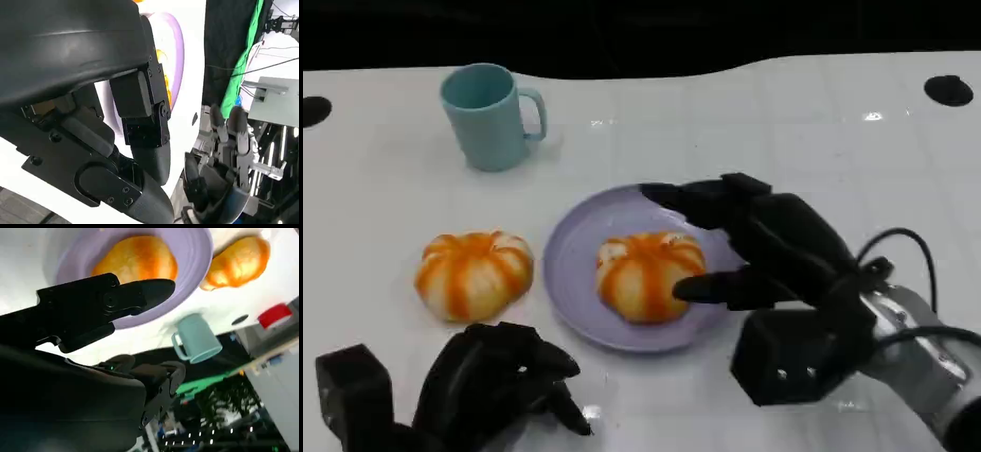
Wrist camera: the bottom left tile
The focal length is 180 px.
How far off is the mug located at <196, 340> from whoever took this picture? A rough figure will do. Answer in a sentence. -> The camera is 397 mm from the mug located at <196, 340>.
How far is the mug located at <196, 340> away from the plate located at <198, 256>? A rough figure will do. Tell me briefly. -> 197 mm
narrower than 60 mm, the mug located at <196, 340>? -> no
